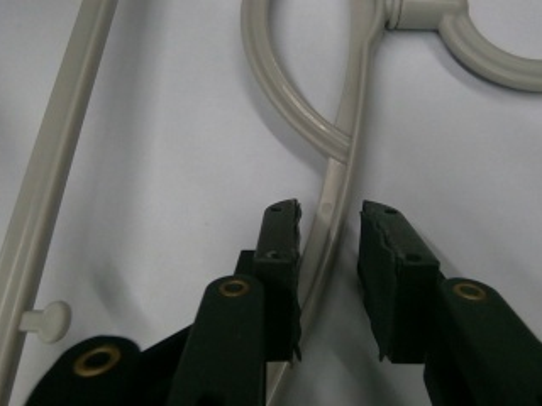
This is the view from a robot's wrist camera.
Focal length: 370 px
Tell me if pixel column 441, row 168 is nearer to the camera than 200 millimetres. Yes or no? Yes
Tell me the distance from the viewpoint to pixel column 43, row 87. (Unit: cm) 15.3 centimetres or so.
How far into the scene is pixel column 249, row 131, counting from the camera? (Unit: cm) 13.5 centimetres.
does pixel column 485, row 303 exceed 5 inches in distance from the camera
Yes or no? No
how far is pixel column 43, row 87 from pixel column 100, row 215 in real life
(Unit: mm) Around 65 millimetres, point to point.
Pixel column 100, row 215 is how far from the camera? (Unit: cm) Pixel column 100, row 215 sits about 13.1 centimetres away.
